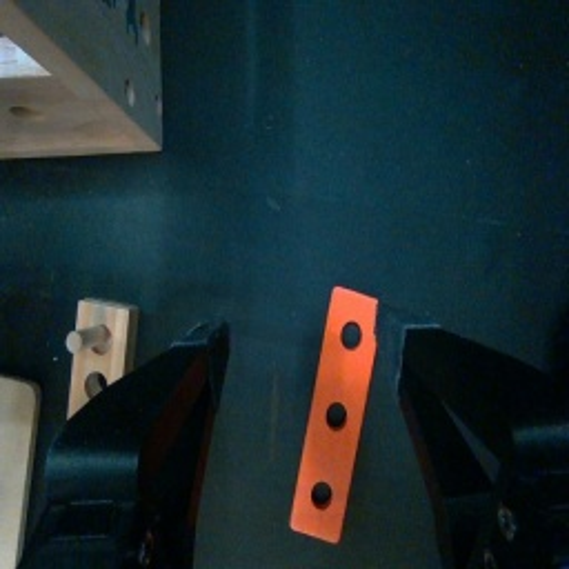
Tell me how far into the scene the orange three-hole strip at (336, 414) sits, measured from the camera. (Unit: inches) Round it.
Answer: The depth is 8 inches.
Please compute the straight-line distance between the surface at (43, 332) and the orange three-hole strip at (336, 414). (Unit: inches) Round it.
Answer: 7 inches or so.
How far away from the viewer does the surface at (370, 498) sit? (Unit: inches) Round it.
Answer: Looks like 8 inches.
